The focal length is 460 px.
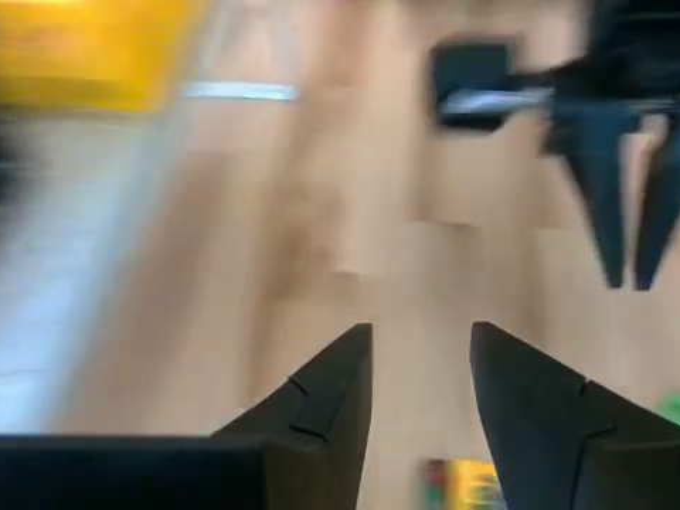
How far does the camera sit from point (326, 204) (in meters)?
0.325

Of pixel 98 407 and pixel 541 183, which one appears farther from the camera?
pixel 541 183

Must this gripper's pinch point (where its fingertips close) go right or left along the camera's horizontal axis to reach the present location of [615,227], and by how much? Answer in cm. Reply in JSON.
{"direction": "right", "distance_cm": 9.2}

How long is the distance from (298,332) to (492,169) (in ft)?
0.592

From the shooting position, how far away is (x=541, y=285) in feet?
0.920

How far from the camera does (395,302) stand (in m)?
0.285

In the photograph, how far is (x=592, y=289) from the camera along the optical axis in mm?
275

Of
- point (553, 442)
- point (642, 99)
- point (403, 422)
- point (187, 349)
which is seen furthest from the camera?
point (187, 349)

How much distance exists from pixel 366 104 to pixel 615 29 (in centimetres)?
21.9

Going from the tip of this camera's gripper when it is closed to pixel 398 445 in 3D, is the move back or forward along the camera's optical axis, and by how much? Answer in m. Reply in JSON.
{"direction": "forward", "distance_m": 0.137}

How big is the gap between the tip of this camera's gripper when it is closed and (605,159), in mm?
125

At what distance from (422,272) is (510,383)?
21.5 cm

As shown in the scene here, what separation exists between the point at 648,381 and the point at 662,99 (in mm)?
163

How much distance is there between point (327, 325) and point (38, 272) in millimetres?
196

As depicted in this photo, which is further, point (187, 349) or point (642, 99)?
point (187, 349)

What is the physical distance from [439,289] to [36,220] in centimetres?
28.5

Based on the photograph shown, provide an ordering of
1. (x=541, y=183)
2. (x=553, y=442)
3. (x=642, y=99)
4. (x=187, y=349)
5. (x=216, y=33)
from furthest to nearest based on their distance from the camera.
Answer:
(x=216, y=33) > (x=541, y=183) > (x=187, y=349) > (x=642, y=99) > (x=553, y=442)

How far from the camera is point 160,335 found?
29.0cm

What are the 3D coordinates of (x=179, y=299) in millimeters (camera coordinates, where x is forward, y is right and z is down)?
(300, -101, 28)

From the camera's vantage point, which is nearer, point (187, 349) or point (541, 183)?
point (187, 349)

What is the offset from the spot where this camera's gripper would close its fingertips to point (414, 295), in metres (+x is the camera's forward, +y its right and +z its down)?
(0.178, 0.027, 0.005)

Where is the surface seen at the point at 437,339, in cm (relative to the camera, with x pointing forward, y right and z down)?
(27.1, 5.8, 5.1)

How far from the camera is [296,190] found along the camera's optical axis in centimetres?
33.3

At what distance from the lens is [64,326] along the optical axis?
299 mm

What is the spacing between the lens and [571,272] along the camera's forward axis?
282mm

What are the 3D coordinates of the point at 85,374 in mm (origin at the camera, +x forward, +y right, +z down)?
(282, -148, 70)

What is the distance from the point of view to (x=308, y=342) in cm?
27.8
